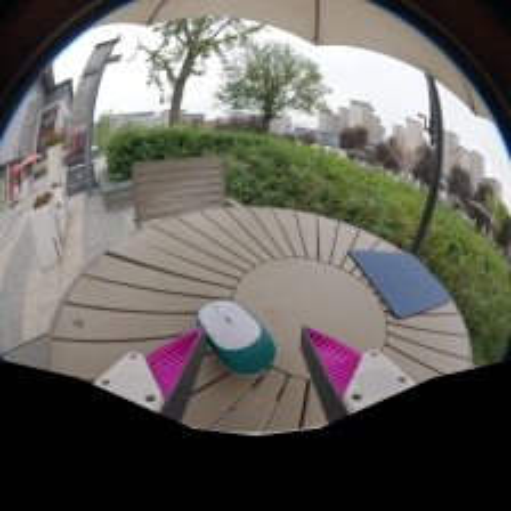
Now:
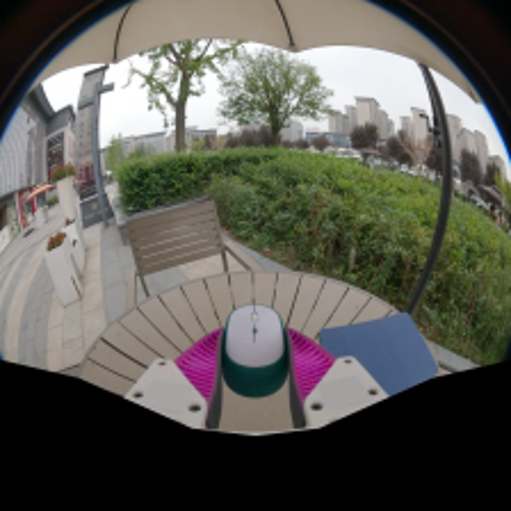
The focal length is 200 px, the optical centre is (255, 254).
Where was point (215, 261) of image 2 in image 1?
hidden
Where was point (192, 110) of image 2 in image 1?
[190, 90]
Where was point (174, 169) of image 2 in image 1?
[166, 142]
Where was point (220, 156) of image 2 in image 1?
[212, 135]
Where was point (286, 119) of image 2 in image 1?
[279, 110]
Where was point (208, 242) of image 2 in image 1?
[209, 197]
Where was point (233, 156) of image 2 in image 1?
[225, 136]
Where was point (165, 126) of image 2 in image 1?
[160, 102]
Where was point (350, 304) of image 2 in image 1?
[364, 240]
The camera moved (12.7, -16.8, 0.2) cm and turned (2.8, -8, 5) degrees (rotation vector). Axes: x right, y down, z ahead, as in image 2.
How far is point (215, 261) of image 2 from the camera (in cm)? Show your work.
In image 1: hidden, so can't triangulate
Depth by eye ≈ 209.0 cm
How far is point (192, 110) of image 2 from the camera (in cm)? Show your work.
In image 1: (190, 90)
Lens distortion: too large to triangulate
Depth by eye ≈ 388.5 cm
